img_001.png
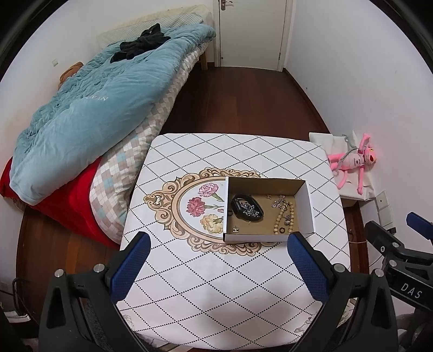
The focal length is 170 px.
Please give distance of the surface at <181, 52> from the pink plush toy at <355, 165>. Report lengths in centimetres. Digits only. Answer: 119.7
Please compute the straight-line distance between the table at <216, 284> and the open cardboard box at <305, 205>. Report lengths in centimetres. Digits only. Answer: 24.0
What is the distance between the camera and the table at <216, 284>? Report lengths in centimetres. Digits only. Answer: 28.3
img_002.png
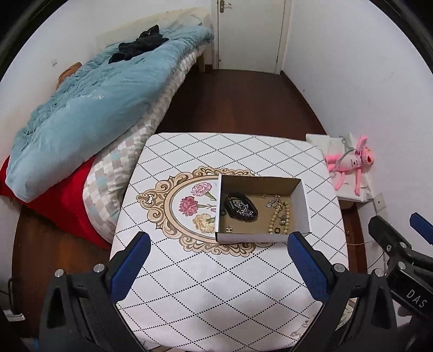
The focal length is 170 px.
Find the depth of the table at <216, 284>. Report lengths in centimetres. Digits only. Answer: 27.1
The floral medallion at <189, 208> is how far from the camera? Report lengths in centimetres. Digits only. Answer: 35.5
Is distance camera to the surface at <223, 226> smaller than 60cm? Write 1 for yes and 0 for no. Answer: 1
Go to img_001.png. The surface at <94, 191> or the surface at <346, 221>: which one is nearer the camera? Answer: surface at <94, 191>
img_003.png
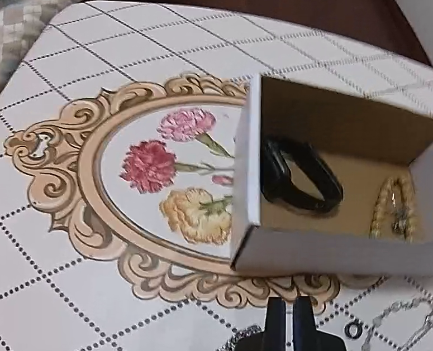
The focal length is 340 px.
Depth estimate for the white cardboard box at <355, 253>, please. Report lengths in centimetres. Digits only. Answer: 19.1
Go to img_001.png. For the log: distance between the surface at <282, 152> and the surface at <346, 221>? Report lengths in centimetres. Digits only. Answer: 70.7
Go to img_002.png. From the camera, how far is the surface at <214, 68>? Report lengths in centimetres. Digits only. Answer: 179.7
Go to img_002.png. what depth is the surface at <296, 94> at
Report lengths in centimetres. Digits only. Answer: 144.6
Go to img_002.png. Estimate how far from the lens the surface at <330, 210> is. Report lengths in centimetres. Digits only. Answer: 34.6
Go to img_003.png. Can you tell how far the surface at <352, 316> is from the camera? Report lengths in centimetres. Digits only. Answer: 21.2
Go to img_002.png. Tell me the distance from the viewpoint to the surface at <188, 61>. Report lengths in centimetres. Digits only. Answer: 93.8
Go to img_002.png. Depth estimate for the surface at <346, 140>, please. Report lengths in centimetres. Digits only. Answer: 74.6
